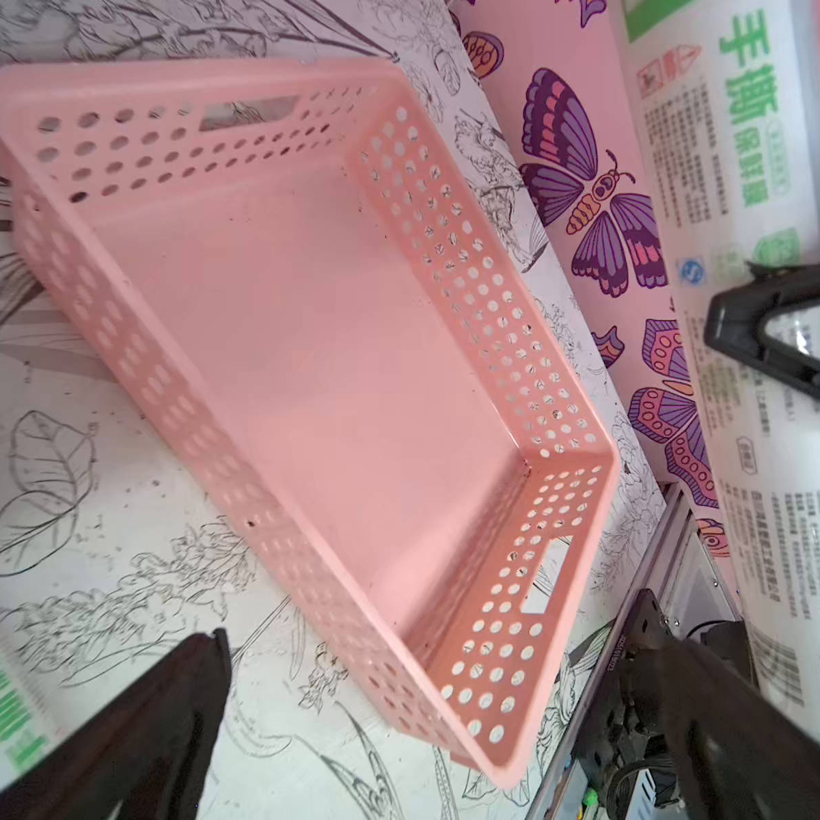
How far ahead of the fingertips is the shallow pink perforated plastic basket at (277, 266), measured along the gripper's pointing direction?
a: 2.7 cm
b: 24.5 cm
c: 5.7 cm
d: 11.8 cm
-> b
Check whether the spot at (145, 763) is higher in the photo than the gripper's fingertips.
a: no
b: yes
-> a
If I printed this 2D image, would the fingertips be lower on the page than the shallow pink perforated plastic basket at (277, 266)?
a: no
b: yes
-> b
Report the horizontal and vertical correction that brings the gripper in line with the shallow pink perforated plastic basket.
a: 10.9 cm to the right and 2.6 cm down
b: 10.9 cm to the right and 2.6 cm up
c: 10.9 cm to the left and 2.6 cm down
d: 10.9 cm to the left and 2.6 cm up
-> d
